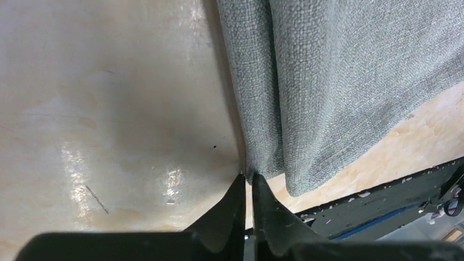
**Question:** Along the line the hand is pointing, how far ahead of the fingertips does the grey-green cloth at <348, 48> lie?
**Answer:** Ignoring sideways offset, the grey-green cloth at <348, 48> is ahead of the fingertips along the tool axis by 0.025 m.

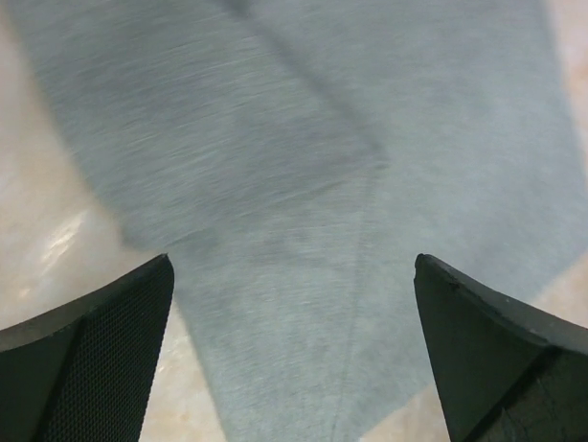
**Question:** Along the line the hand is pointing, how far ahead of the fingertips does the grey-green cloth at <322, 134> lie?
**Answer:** Ignoring sideways offset, the grey-green cloth at <322, 134> is ahead of the fingertips along the tool axis by 0.135 m.

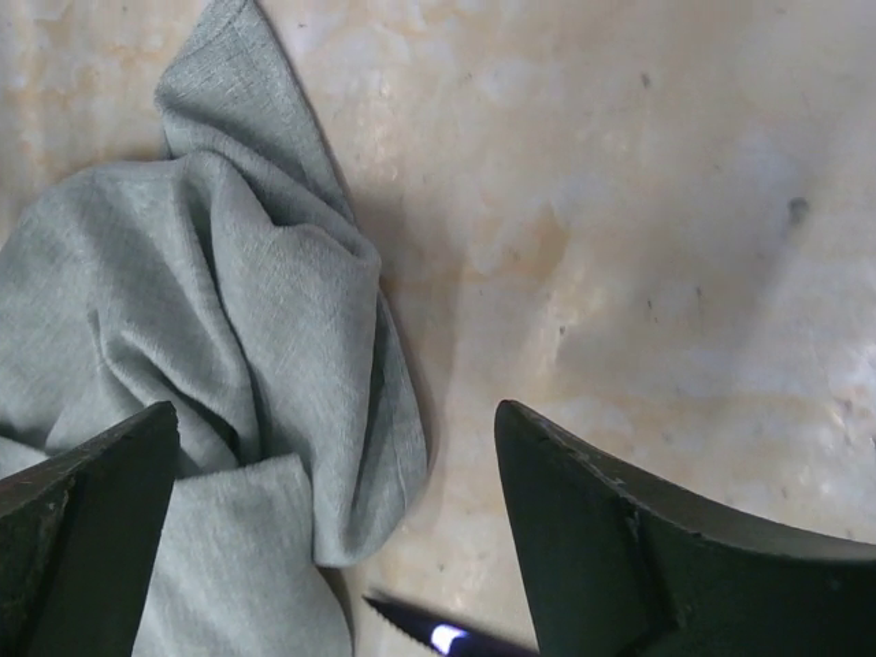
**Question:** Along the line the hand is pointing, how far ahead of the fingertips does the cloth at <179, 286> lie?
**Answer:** Ignoring sideways offset, the cloth at <179, 286> is ahead of the fingertips along the tool axis by 0.062 m.

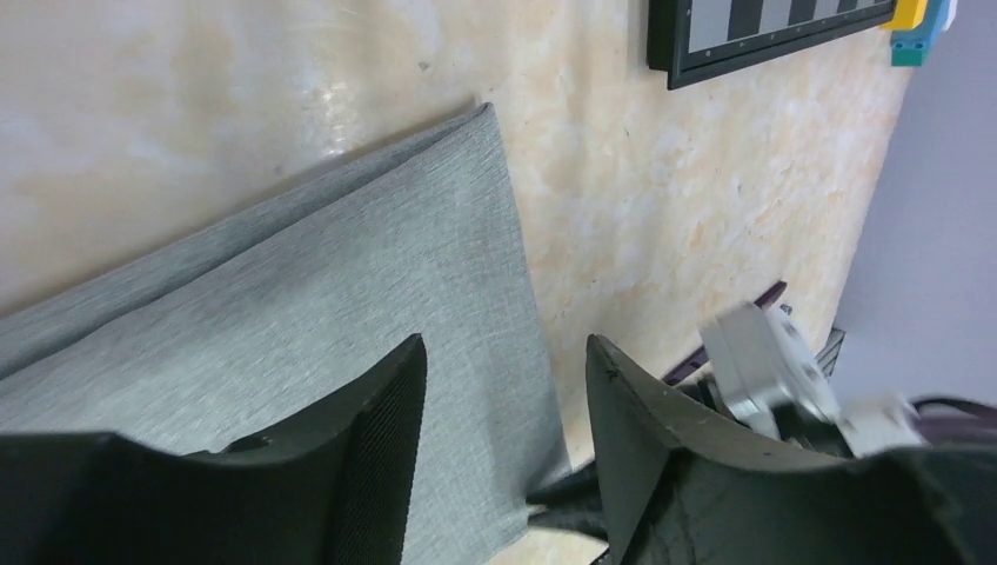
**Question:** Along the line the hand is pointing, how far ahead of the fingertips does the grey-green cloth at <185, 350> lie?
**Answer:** Ignoring sideways offset, the grey-green cloth at <185, 350> is ahead of the fingertips along the tool axis by 0.006 m.

